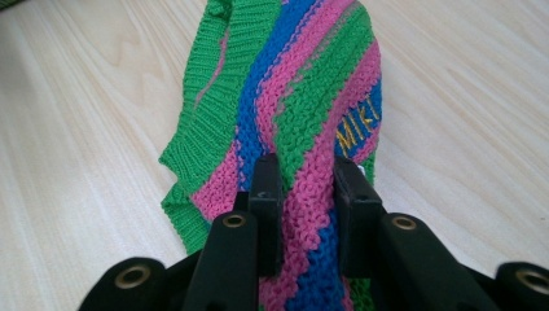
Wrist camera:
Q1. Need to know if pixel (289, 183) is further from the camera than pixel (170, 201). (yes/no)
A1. No.

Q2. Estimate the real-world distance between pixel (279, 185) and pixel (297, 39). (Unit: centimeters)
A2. Roughly 7 centimetres.

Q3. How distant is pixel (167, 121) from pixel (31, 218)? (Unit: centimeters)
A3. Roughly 10 centimetres.

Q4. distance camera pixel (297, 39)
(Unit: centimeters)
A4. Roughly 12 centimetres.

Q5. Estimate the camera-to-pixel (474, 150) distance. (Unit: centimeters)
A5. Roughly 17 centimetres.

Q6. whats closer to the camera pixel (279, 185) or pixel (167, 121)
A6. Pixel (279, 185).

